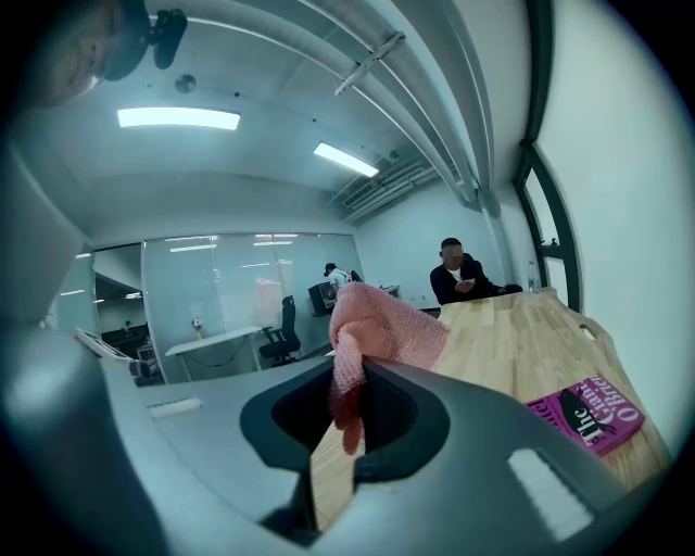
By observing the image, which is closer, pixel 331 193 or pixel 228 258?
pixel 228 258

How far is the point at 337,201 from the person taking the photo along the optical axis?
4.109 metres

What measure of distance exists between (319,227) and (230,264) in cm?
205.0

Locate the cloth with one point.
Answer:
(375, 326)

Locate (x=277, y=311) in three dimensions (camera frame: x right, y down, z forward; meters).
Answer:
(-1.264, 0.620, 2.664)

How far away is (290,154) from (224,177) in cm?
133.2

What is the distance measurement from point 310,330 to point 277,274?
122.2 centimetres

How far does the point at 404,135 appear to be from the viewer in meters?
2.150

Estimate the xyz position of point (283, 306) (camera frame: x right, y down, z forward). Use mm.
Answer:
(-1085, 513, 2539)

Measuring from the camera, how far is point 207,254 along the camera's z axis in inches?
81.08

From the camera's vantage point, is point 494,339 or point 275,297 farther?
point 275,297

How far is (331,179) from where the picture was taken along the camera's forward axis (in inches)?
125.61

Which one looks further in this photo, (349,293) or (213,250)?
(213,250)

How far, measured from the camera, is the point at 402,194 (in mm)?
3387

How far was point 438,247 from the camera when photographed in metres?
3.016

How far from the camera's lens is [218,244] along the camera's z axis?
7.206 feet

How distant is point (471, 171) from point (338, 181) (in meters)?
2.625

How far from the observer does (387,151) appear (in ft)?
8.275
